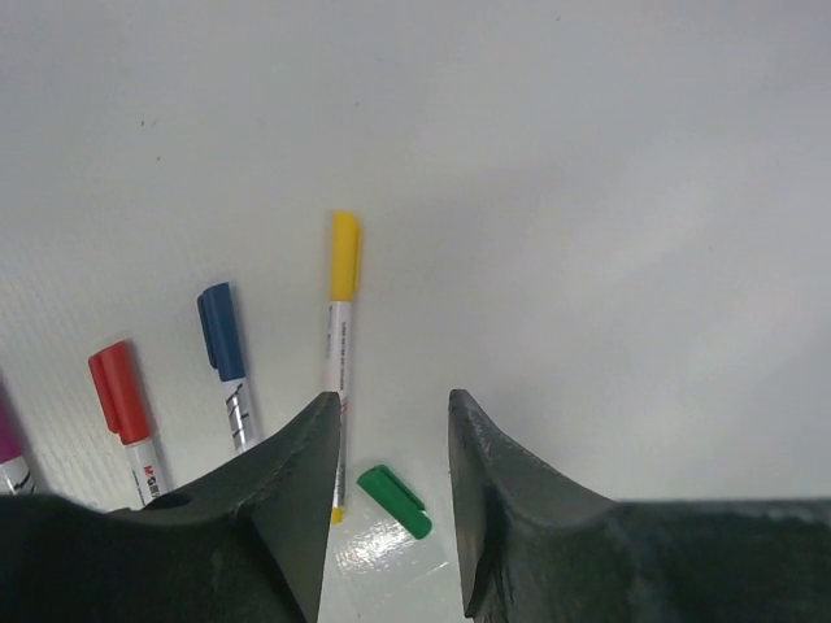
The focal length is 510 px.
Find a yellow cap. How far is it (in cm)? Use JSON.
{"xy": [344, 223], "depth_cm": 23.2}
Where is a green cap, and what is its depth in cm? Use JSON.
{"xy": [384, 487], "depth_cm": 23.0}
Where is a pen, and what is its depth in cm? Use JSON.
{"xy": [111, 364], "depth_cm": 20.0}
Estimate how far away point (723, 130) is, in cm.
31.5
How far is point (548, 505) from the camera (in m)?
0.07
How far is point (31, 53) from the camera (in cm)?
20.6
